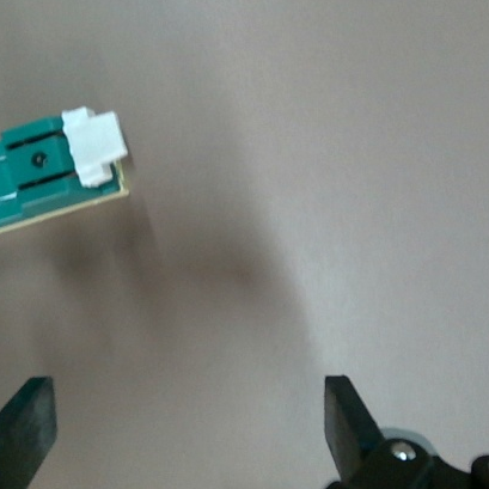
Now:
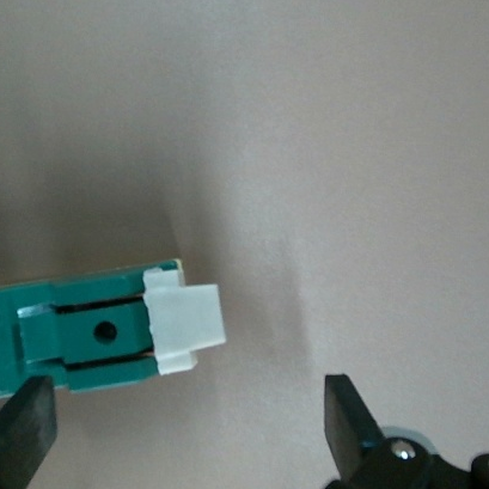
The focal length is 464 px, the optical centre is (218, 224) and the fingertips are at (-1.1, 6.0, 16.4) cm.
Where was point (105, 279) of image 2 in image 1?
[35, 121]
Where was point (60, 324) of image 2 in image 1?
[9, 163]
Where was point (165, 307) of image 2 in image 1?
[79, 134]
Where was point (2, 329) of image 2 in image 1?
out of view
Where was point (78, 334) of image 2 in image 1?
[20, 164]
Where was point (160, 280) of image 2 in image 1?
[75, 117]
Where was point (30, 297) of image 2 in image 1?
out of view
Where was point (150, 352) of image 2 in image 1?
[73, 170]
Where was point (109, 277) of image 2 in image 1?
[38, 120]
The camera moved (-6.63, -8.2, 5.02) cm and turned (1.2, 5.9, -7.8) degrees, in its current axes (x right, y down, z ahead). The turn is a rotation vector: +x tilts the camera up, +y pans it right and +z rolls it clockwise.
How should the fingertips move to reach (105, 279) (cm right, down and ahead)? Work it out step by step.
Same point in image 1: (35, 121)
Lens distortion: small
Without the rotation = (35, 121) rotated by (-1.2, -5.9, 7.8) degrees = (-5, 98)
Disparity in y = 98 - 279 = -181 px
Pixels from centre = 98 - 224 = -126 px
Depth = (focal length * move down - pixels from centre * move ahead) / disparity = (464 * (-8.2) - (-126) * 5.02) / (-181) = (-3804.8 - (-632.52)) / (-181) = -3172.28 / (-181) = 17.5 cm
Right of the camera = (x - centre x) * depth / focal length = (105 - 218) * 17.5 / 464 = -4.3 cm
Down from the camera = (y - centre y) * depth / focal length = (279 - 224) * 17.5 / 464 = 2.1 cm
Offset = (right, down, depth) - fingertips = (-4.3, 2.1, 17.5) - (-1.1, 6.0, 16.4) = (-3.2, -3.9, 1.1) cm
Would closing now pinch that exact spot? no
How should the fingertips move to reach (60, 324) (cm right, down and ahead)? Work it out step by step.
Same point in image 1: (9, 163)
Lens distortion: small
Without the rotation = (9, 163) rotated by (-1.2, -5.9, 7.8) degrees = (-40, 137)
Disparity in y = 137 - 324 = -187 px
Pixels from centre = 137 - 224 = -87 px
Depth = (focal length * move down - pixels from centre * move ahead) / disparity = (464 * (-8.2) - (-87) * 5.02) / (-187) = (-3804.8 - (-436.74)) / (-187) = -3368.06 / (-187) = 18.0 cm
Right of the camera = (x - centre x) * depth / focal length = (60 - 218) * 18.0 / 464 = -6.1 cm
Down from the camera = (y - centre y) * depth / focal length = (324 - 224) * 18.0 / 464 = 3.9 cm
Offset = (right, down, depth) - fingertips = (-6.1, 3.9, 18.0) - (-1.1, 6.0, 16.4) = (-5.0, -2.1, 1.6) cm
Would closing now pinch that exact spot? no
